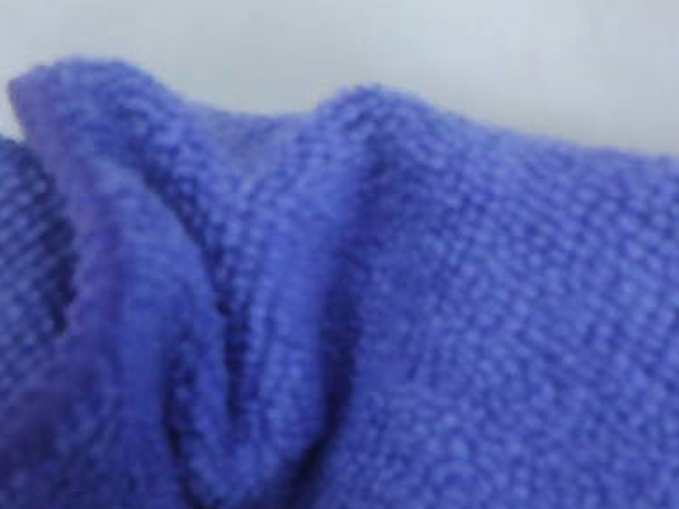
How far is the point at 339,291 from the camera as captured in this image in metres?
0.085

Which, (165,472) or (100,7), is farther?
(100,7)

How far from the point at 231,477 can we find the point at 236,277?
0.063 ft

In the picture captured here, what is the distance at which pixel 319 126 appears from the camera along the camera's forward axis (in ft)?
0.276

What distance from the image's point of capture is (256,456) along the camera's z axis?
0.260ft

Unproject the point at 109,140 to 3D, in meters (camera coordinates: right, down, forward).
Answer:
(-0.024, -0.012, 0.082)

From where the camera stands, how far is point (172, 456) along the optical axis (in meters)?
0.079

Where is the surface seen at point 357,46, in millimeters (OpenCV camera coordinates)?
(3, -34, 129)

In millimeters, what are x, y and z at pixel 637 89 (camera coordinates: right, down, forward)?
(49, -27, 134)

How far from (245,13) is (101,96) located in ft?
0.172

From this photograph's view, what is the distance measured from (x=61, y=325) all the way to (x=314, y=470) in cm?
2.9

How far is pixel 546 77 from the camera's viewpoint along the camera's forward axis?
0.133 m

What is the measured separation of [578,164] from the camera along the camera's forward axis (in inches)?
3.23

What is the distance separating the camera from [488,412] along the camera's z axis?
78mm

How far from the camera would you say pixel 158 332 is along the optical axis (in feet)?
0.248

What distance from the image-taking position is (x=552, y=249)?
0.262 ft

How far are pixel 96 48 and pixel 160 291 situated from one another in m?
0.064

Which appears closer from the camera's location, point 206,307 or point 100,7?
point 206,307

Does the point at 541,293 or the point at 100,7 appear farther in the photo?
the point at 100,7

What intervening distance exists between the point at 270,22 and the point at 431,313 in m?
0.068
